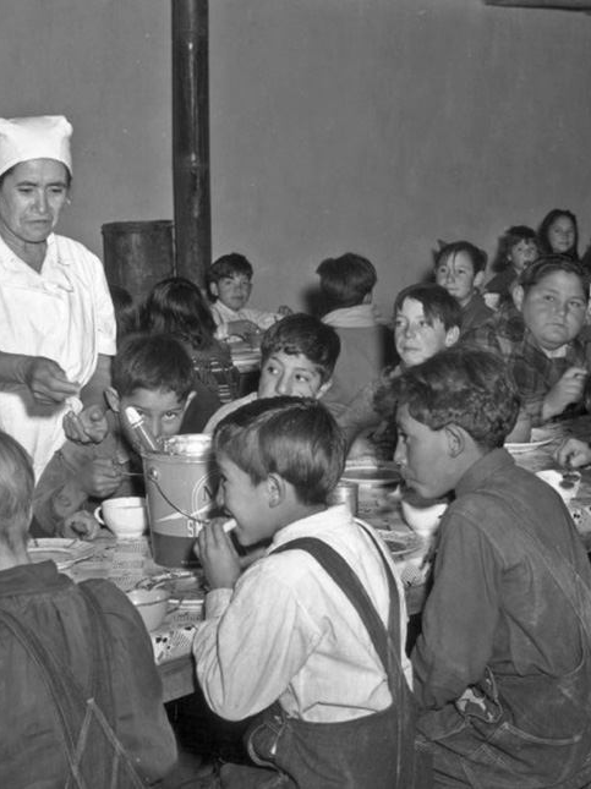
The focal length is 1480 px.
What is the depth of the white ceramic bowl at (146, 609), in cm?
276.6
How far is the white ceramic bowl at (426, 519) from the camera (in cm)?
351.0
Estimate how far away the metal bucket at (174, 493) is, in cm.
315.0
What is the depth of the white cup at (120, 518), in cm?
358.0
